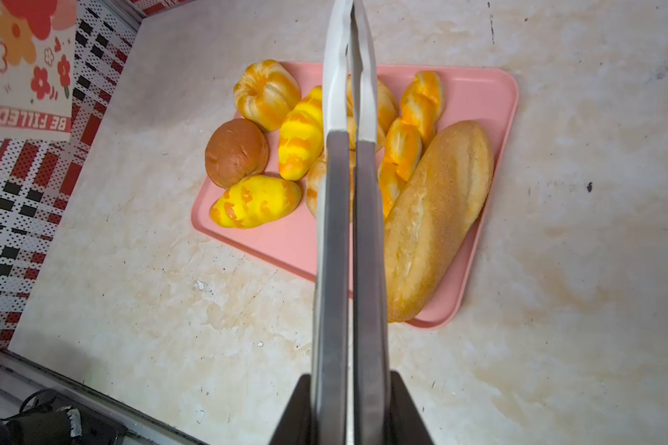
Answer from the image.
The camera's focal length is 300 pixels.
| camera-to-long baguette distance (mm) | 256 |
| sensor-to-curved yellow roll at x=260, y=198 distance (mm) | 361 |
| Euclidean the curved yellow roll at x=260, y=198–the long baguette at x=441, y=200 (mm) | 212 |
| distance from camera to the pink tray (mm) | 330 |
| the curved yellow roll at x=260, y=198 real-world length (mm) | 123 |
